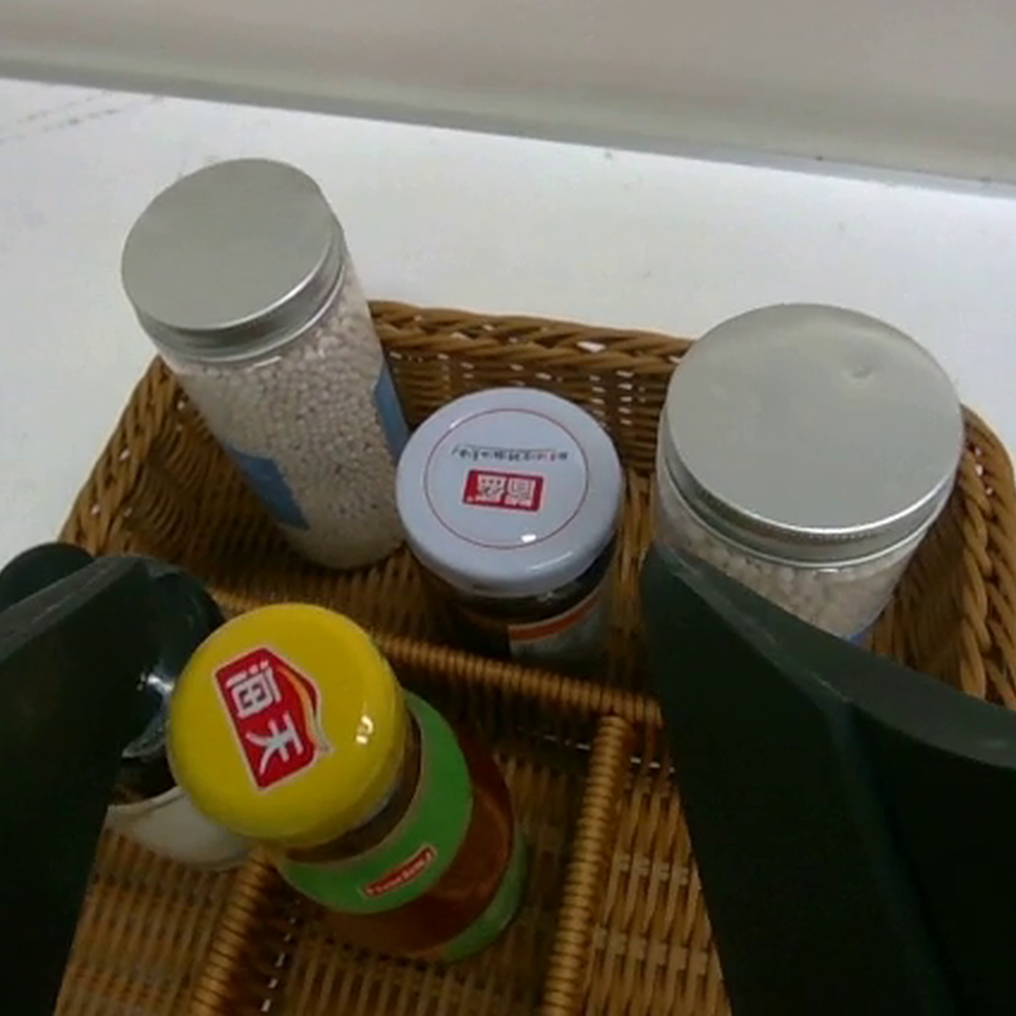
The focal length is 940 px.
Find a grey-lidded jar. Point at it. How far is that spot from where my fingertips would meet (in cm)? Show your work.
Where the fingertips would meet: pixel (393, 572), depth ~ 14.9 cm
Grey-lidded jar: pixel (811, 424), depth ~ 18.7 cm
Forward = object depth - fingertip depth = 18.7 - 14.9 = 3.8 cm
Right of the fingertips ~ 8.2 cm
Down from the fingertips ~ -2.4 cm
Total distance = sqrt(forward**2 + right**2 + down**2) = sqrt(3.8**2 + 8.2**2 + (-2.4)**2) = 9.4 cm
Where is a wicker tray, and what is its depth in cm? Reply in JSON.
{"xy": [567, 962], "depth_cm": 22.8}
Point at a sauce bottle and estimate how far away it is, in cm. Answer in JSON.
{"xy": [302, 747], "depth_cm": 12.6}
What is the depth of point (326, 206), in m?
0.24
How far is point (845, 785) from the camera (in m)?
0.08
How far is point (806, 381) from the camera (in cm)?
19.2
